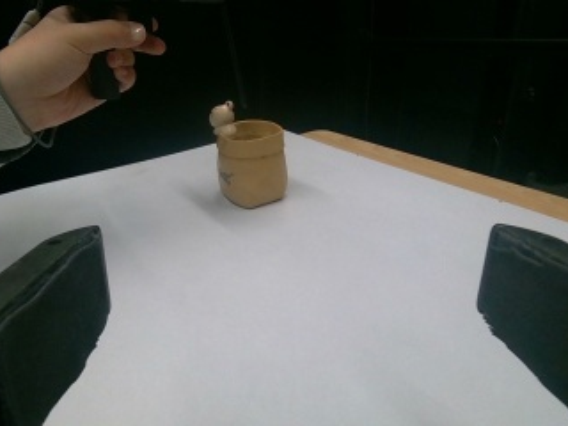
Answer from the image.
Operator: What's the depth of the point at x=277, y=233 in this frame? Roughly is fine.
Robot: 0.4 m or so.
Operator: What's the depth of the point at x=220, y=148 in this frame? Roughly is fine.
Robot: I'd estimate 0.4 m.
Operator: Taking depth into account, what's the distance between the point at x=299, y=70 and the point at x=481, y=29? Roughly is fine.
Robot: About 0.6 m.
